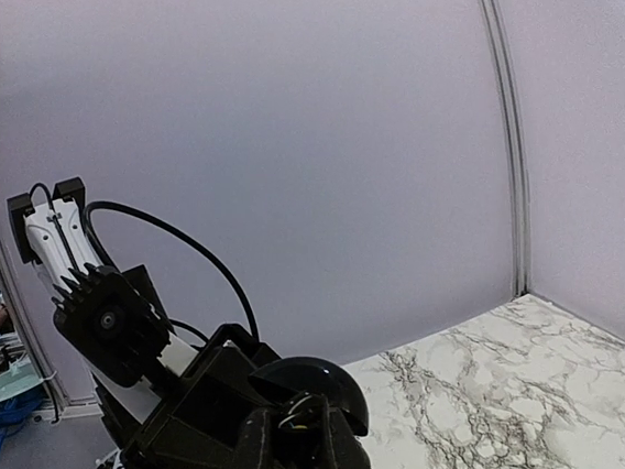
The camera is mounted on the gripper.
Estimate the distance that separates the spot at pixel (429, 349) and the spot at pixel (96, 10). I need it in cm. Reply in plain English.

They're about 83.0 cm apart.

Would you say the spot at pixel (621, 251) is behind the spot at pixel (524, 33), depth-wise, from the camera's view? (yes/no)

no

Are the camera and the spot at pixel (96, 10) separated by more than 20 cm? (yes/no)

yes

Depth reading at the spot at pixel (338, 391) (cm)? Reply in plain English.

Its depth is about 10.9 cm.

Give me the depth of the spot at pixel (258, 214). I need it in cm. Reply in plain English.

The camera is 63.0 cm from the spot at pixel (258, 214).

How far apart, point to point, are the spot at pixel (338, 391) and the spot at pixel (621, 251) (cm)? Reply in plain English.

It's about 64.6 cm.

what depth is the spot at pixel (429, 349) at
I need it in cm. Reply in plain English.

63.6 cm, roughly.

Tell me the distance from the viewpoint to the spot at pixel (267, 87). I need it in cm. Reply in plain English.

About 59.1 cm from the camera.

